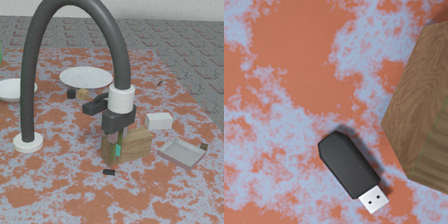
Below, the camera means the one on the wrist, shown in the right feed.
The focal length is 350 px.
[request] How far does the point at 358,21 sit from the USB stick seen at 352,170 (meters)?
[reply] The distance is about 0.075 m.
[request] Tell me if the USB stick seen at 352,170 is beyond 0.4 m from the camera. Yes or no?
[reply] no
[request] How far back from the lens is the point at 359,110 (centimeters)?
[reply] Maybe 18.2 cm.
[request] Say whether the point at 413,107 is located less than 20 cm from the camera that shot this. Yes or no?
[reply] yes
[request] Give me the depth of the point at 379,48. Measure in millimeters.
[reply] Estimated at 176 mm.
